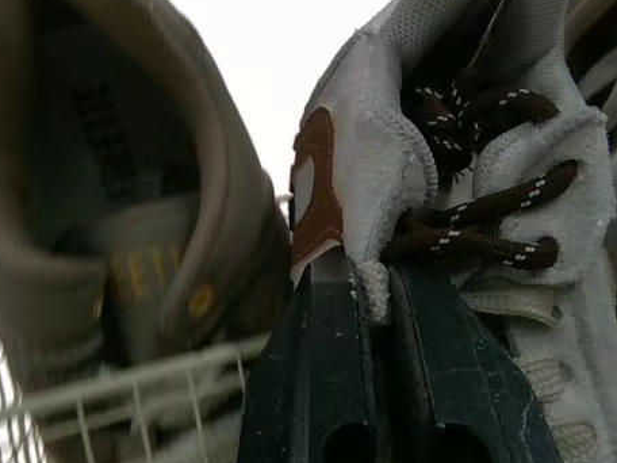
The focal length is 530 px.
Estimate, in the real 3D scene, the distance from pixel column 153, row 460 to pixel column 380, row 318. [cm] No need to be exact. Answer in a sentence.
=> Between pixel column 153, row 460 and pixel column 380, row 318, the distance is 10cm.
Pixel column 380, row 318 or pixel column 103, row 247: which one is farther away from the camera? Answer in a sentence.
=> Of pixel column 380, row 318 and pixel column 103, row 247, the one with the larger depth is pixel column 103, row 247.
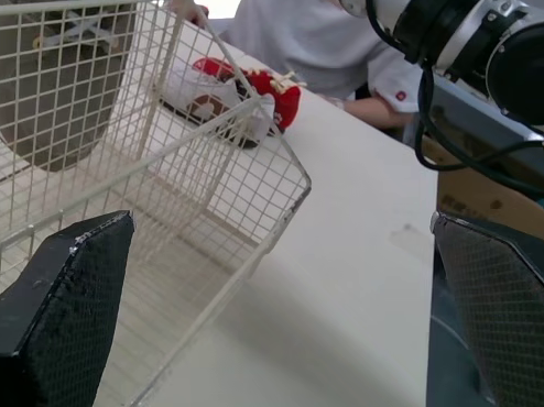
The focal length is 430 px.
Estimate, in the real 3D scene, the distance from pixel column 82, row 149 to pixel column 446, row 37. [cm] No need to be exact. Answer in a sentence.
=> Between pixel column 82, row 149 and pixel column 446, row 37, the distance is 27cm.
Pixel column 295, row 388 or pixel column 83, row 250: which one is farther away from the camera? Answer in a sentence.
=> Of pixel column 295, row 388 and pixel column 83, row 250, the one with the larger depth is pixel column 295, row 388.
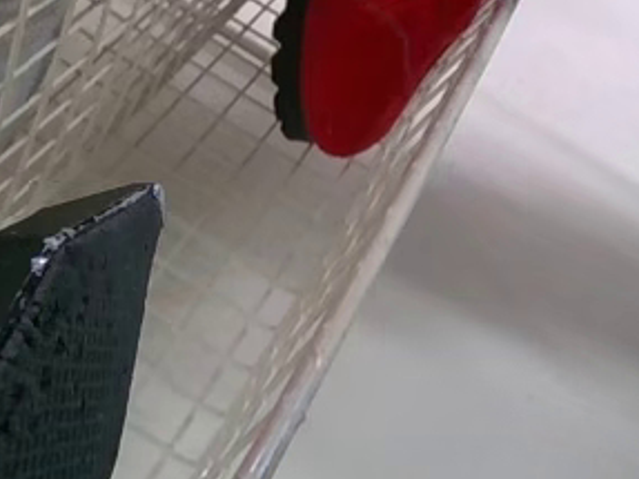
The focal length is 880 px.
Estimate, in the real 3D scene, the distance from pixel column 279, row 65 to pixel column 259, row 275. [cm] No need to be exact. Answer in a sentence.
=> Between pixel column 279, row 65 and pixel column 259, row 275, the distance is 7cm.
Pixel column 259, row 275 or pixel column 279, row 65: which one is farther away from the camera? Answer in a sentence.
=> Of pixel column 259, row 275 and pixel column 279, row 65, the one with the larger depth is pixel column 259, row 275.
